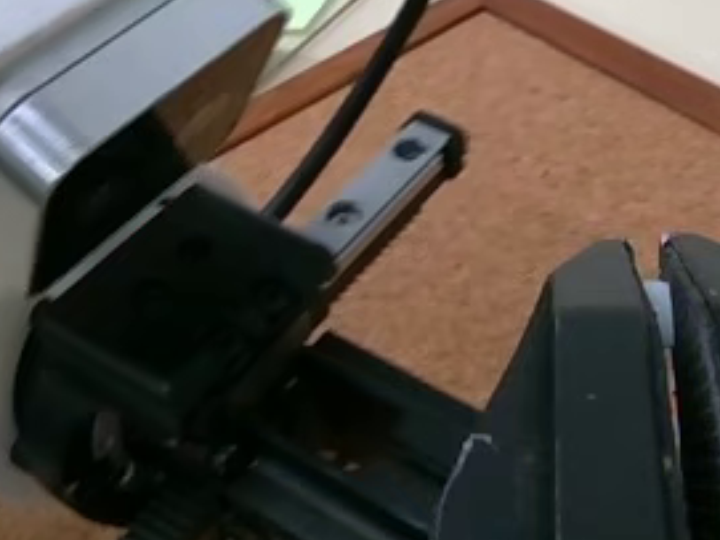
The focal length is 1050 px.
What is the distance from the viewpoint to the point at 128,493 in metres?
0.191

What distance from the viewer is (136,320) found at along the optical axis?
0.548 ft

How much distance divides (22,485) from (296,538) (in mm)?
53

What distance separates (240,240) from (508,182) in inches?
6.38

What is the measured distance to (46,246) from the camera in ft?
0.473

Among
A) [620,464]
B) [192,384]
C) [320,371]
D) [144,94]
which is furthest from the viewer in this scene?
[320,371]

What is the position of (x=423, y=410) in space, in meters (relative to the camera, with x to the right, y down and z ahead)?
(0.011, 0.023, 0.175)

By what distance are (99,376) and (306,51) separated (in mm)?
271

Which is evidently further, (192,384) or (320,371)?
(320,371)

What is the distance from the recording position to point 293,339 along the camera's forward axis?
0.173 meters

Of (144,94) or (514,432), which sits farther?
(144,94)

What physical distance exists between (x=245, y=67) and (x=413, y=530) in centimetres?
7.3

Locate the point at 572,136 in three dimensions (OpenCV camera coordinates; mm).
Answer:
(69, -43, 331)

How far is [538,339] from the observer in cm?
7.9

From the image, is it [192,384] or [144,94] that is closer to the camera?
[144,94]

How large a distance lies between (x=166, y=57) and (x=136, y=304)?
0.164ft

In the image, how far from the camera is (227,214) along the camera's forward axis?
0.179 metres

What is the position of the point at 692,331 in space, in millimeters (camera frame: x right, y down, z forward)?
(26, 5, 79)

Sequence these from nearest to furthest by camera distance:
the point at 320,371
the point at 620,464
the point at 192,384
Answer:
the point at 620,464
the point at 192,384
the point at 320,371

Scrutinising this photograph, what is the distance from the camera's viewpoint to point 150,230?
17.7cm

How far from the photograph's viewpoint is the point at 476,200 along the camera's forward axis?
32.0 cm

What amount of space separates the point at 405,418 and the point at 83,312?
5.2cm

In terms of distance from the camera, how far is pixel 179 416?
15.8cm
